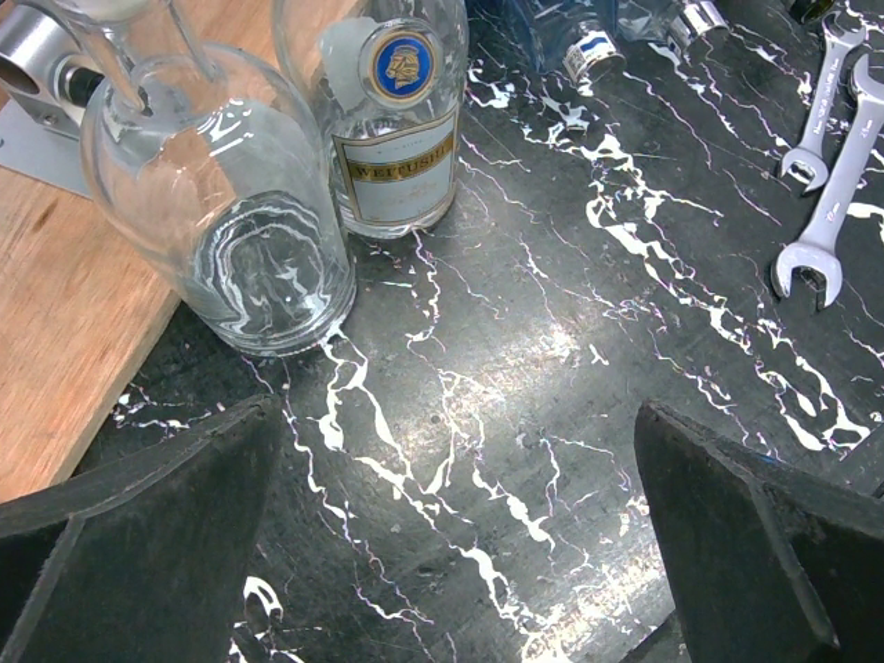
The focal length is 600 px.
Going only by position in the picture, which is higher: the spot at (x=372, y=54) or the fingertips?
the spot at (x=372, y=54)

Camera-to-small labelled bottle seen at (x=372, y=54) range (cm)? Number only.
24.0

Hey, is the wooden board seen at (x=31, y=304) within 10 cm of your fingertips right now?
no

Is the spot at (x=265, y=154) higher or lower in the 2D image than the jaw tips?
higher

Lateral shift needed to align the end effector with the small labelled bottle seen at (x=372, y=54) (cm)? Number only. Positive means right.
-3.5

